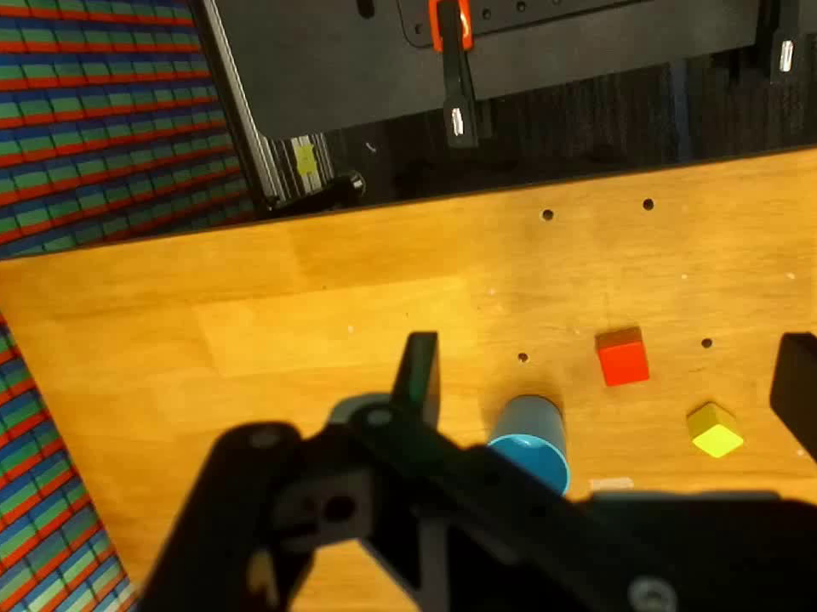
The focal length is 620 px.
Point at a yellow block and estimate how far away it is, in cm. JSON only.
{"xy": [716, 431], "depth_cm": 53.2}
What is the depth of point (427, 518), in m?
0.094
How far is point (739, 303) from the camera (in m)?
0.516
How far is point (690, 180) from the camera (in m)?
0.489
